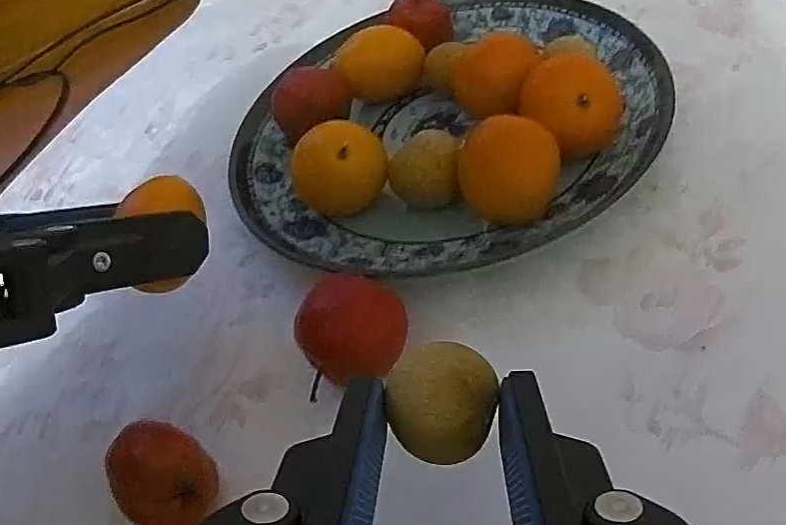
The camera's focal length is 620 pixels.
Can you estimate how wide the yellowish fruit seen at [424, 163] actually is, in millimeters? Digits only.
23
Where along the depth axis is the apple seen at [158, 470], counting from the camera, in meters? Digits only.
0.142
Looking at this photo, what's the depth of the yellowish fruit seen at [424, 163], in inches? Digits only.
7.9
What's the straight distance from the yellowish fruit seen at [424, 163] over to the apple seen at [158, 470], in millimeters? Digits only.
124
